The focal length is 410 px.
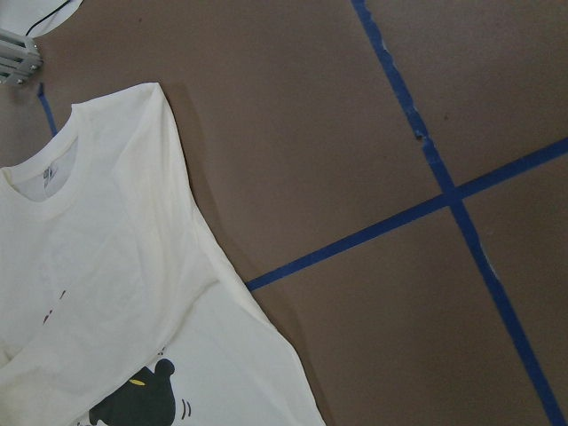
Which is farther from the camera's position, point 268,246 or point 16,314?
point 16,314

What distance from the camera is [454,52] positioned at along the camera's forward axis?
31.6 centimetres

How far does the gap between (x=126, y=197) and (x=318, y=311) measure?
0.26 m

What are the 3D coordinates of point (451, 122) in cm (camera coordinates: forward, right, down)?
(31.8, 12.9, -6.9)

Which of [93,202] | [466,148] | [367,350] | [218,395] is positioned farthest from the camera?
[93,202]

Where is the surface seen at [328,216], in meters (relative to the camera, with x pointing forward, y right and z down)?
(0.364, 0.039, 0.005)

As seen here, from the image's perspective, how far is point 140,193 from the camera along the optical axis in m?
0.46

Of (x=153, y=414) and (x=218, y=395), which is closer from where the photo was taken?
(x=218, y=395)

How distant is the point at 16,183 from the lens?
570 millimetres

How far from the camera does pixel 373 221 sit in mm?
345

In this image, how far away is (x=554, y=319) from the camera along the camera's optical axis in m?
0.29

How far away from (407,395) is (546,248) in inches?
6.14

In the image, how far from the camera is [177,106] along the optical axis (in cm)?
44.3

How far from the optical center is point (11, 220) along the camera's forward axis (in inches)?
22.65

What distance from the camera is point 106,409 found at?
49.2 cm

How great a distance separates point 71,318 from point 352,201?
1.293 ft

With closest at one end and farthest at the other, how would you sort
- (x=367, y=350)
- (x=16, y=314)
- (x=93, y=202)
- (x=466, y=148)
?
(x=466, y=148)
(x=367, y=350)
(x=93, y=202)
(x=16, y=314)

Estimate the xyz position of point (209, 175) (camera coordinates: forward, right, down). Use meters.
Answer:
(0.424, -0.079, -0.038)

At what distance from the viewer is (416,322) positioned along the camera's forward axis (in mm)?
330

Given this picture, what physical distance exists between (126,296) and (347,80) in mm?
340

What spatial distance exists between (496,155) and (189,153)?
0.956 feet

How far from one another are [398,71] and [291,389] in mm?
295

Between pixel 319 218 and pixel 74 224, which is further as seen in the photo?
pixel 74 224
